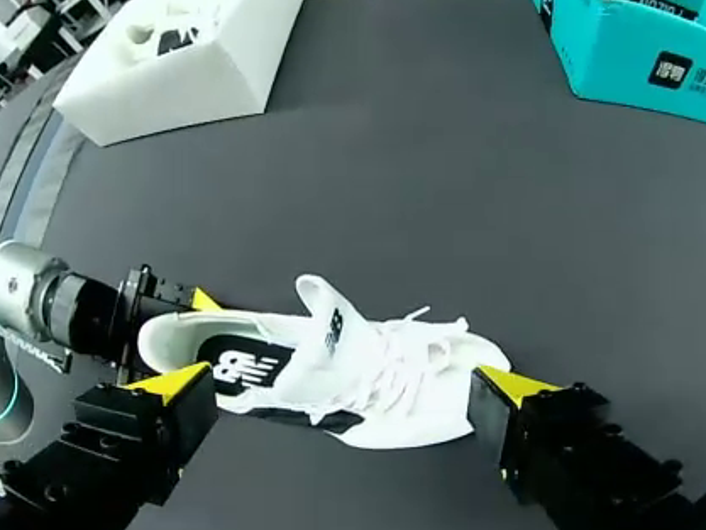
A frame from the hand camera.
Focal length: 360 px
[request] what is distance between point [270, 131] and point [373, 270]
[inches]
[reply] 9.1 in
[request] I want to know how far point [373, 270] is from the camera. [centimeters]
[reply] 34.1 cm
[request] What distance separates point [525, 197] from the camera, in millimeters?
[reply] 327 mm
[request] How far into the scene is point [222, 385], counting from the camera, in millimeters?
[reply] 288 mm
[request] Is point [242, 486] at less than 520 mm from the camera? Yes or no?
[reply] yes
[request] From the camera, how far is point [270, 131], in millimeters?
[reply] 424 mm
